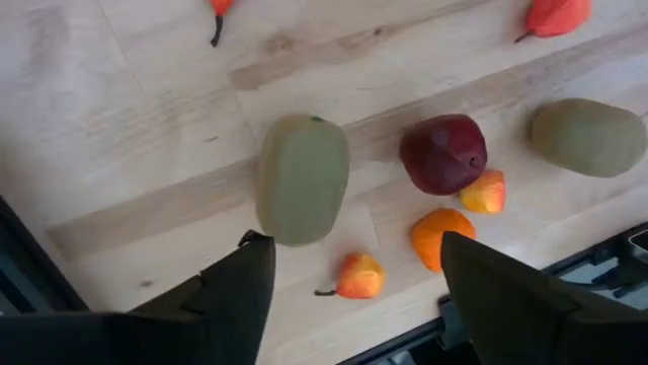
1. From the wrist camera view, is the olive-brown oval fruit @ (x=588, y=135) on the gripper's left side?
No.
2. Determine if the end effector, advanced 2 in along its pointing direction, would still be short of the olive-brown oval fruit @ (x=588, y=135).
Yes.
